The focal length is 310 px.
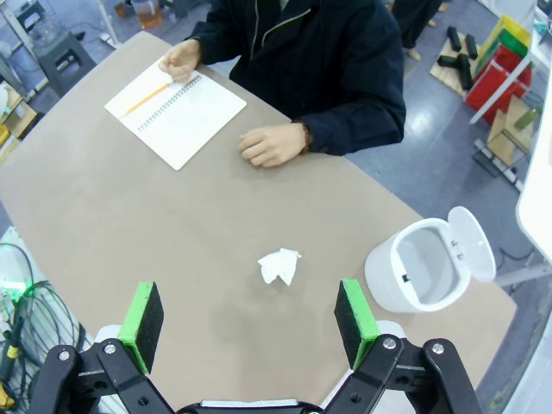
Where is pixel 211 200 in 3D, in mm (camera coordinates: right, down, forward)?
(-121, -28, 586)

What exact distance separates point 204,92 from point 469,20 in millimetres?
3027

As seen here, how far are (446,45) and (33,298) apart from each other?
2.863 meters

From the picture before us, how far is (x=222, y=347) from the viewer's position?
50.7 centimetres

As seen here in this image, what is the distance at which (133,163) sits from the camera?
605 millimetres

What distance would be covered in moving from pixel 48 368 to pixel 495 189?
212.8cm

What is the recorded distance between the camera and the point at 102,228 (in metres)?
0.564

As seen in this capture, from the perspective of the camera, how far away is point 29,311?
2.020 ft

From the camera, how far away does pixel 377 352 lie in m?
0.088

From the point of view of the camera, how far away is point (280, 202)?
0.587 metres

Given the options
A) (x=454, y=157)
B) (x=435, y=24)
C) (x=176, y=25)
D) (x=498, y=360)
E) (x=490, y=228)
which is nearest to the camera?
(x=498, y=360)

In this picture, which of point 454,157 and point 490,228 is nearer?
point 490,228

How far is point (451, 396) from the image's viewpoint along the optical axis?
0.220 ft

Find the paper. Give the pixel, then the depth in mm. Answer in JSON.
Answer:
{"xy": [279, 266], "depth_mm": 552}

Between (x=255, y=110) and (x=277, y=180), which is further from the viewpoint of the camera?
(x=255, y=110)

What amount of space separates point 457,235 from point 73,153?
30.98 inches

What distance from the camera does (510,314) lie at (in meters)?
0.527

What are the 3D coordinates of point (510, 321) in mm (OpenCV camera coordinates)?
(516, 233, 524)
